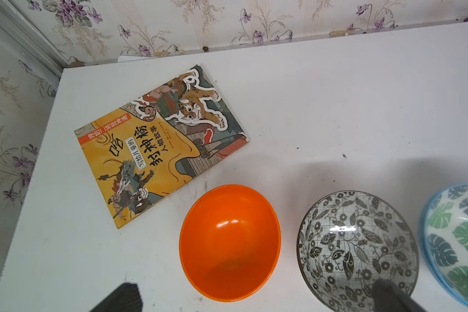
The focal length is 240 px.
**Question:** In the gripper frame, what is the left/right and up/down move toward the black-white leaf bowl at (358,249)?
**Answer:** right: 12.2 centimeters and down: 13.9 centimeters

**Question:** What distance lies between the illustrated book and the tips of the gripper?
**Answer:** around 34.2 centimeters

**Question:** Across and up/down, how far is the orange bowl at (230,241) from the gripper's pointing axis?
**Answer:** left: 3.3 centimeters and down: 14.2 centimeters

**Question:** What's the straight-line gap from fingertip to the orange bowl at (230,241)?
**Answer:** around 22.1 centimeters

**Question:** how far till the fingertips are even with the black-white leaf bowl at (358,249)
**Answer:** around 15.0 centimeters

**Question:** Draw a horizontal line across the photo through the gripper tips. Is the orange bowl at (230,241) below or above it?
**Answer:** above

